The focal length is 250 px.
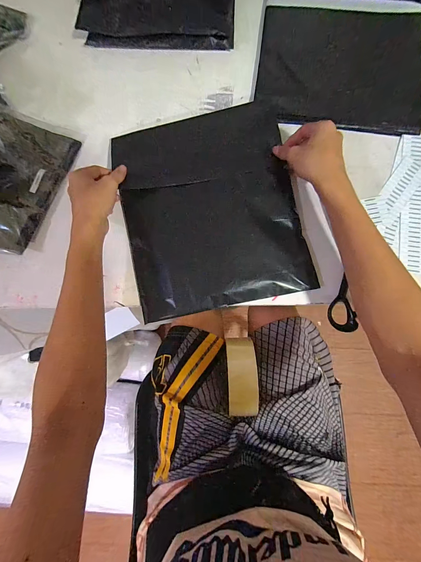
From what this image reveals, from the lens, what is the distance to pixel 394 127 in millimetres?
429

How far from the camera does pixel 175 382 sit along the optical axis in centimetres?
44.4

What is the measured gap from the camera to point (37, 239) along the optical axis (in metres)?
0.414

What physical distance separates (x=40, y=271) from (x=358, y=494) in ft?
5.096

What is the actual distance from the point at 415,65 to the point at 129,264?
592 mm

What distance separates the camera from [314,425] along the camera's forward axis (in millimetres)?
415

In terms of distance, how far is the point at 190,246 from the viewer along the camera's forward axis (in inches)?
15.21

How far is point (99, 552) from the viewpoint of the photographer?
1086 millimetres

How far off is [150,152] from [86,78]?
0.768ft

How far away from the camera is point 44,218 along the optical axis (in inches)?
16.52

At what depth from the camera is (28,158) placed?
408 mm

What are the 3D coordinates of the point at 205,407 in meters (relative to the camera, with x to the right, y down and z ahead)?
(-0.009, 0.214, 0.429)

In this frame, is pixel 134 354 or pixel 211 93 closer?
pixel 211 93

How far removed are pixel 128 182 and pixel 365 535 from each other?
64.74 inches

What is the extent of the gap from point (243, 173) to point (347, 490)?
58.7 cm

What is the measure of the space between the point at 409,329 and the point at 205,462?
350mm

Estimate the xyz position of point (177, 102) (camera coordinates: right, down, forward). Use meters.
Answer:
(-0.059, -0.320, 0.454)

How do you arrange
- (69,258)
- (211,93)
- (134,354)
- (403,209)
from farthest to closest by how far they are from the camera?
1. (134,354)
2. (211,93)
3. (403,209)
4. (69,258)

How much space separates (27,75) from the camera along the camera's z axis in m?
0.477

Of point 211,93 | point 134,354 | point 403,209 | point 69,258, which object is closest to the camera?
point 69,258

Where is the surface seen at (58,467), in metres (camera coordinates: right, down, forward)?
(-0.144, 0.177, 0.241)

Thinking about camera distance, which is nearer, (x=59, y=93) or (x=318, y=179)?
(x=318, y=179)
